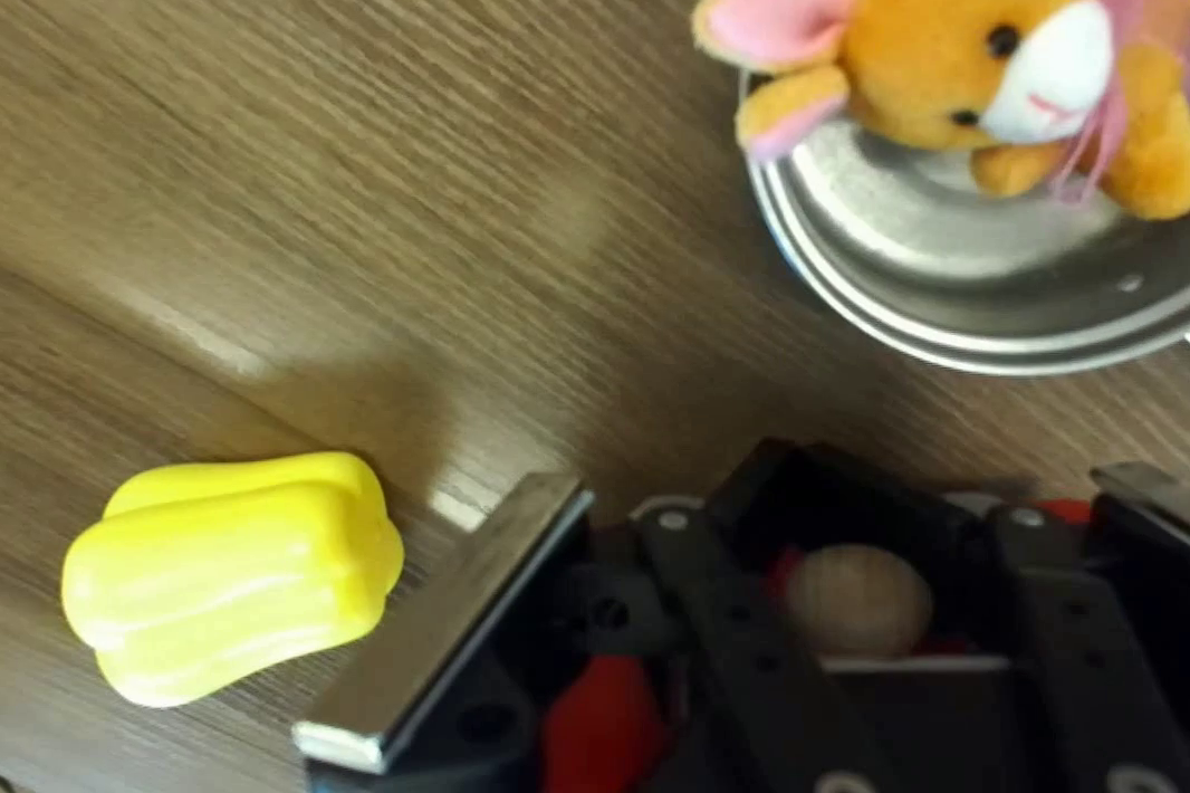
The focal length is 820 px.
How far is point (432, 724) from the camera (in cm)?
8.4
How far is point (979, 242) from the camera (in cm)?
15.7
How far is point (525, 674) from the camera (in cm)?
9.6
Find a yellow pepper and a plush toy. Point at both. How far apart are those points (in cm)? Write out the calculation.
Yellow pepper: at (231, 571), depth ~ 15.9 cm
Plush toy: at (1055, 79), depth ~ 11.0 cm
Offset across the image ~ 15.6 cm
Depth offset = 15.9 - 11.0 = 4.9 cm
Total distance = sqrt(offset across the image**2 + depth offset**2) = sqrt(15.6**2 + 4.9**2) = 16.4 cm
